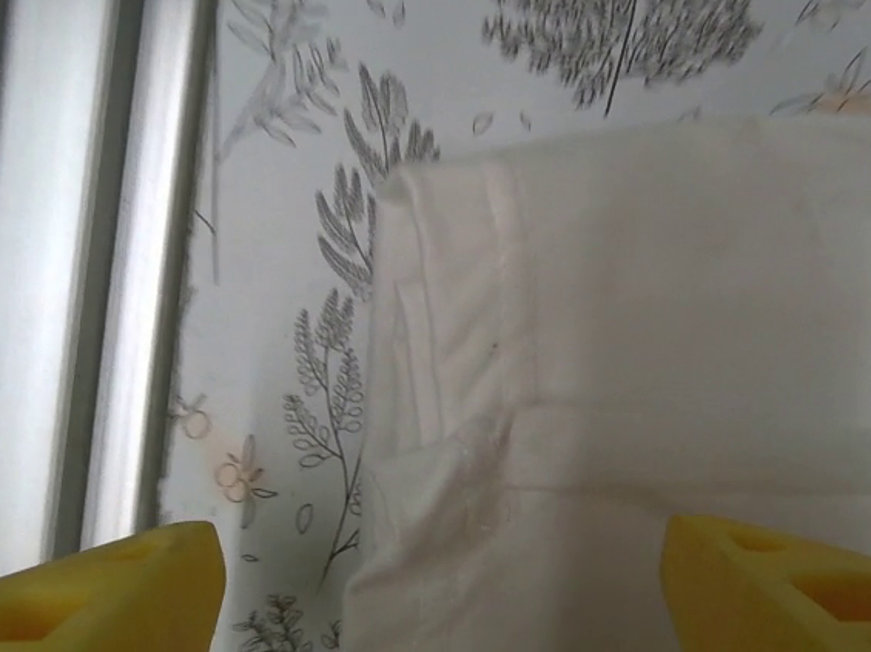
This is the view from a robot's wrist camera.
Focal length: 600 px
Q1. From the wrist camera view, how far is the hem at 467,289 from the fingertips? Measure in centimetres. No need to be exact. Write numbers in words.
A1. Six centimetres

